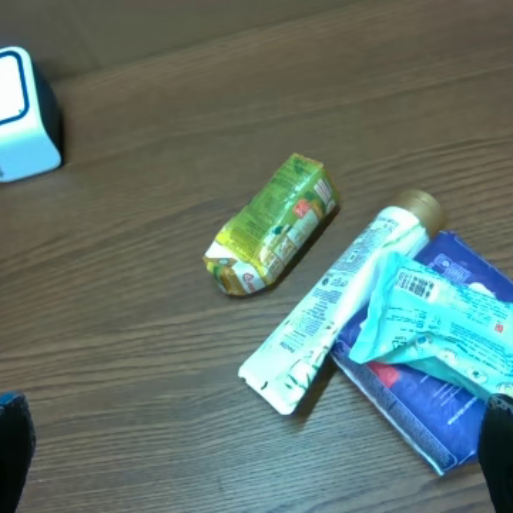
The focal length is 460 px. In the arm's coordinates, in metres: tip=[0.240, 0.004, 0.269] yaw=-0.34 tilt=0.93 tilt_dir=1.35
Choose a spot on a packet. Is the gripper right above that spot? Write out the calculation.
Packet: at (260, 240)
Spot straight below the gripper: (314, 479)
Gap right in the image ≈ -0.034 m
Gap up in the image ≈ 0.181 m
Image right, in the arm's axes = (cos(yaw), sin(yaw)) = (cos(-0.34), sin(-0.34)) = (0.943, -0.333)
Image up, in the arm's axes = (-sin(yaw), cos(yaw)) = (0.333, 0.943)
Move = gap right × image right + gap up × image up = -0.034 × (0.943, -0.333) + 0.181 × (0.333, 0.943) = (0.028, 0.182) m
Goal = tip + move = (0.240, 0.004) + (0.028, 0.182) = (0.268, 0.186) m
Distance to move = √(0.028² + 0.182²) = 0.184 m
Lined up (within 0.02 m)? 0.184 ≥ 0.02, so no
